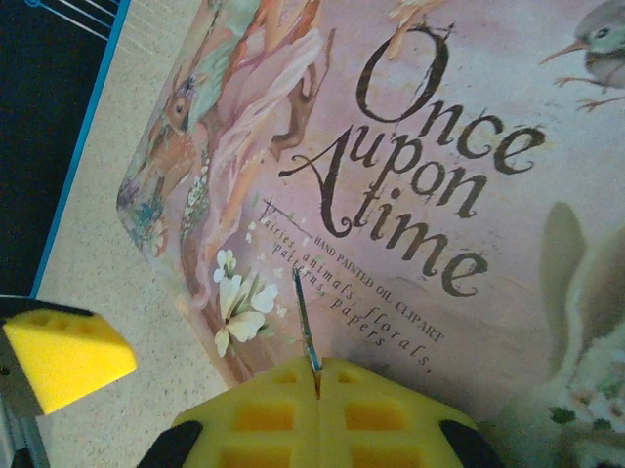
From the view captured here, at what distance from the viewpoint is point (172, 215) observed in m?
0.162

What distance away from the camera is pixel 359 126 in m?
0.104

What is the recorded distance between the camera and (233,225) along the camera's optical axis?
133 mm

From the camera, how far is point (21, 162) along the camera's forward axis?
565mm

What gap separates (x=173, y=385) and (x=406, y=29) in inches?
11.18

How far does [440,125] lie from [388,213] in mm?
24

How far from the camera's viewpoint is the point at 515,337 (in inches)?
2.80

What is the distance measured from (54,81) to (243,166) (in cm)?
59.4

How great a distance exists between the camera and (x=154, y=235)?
0.556 ft

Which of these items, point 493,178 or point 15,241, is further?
point 15,241

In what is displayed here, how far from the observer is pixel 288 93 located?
0.125 metres

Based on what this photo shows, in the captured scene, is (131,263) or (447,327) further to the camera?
(131,263)

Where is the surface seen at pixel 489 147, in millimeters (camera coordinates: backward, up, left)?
(-80, 19, -37)

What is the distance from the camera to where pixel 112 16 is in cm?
58.4

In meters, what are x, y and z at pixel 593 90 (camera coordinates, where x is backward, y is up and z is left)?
(-0.069, 0.027, -0.051)

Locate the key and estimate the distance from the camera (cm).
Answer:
(305, 327), 10.0 cm

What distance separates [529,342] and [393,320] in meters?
0.028

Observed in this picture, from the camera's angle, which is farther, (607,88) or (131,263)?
(131,263)
